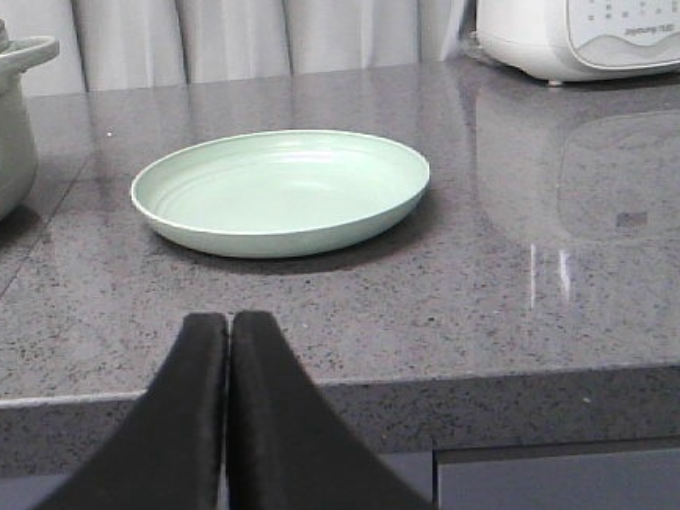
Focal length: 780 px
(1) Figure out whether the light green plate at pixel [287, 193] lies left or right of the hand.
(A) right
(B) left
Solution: A
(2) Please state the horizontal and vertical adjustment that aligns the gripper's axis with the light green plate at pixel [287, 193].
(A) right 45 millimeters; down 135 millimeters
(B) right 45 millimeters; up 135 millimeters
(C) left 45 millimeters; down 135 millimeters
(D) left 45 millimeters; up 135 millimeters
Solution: A
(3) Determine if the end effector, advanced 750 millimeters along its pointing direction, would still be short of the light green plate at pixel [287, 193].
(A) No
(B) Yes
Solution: A
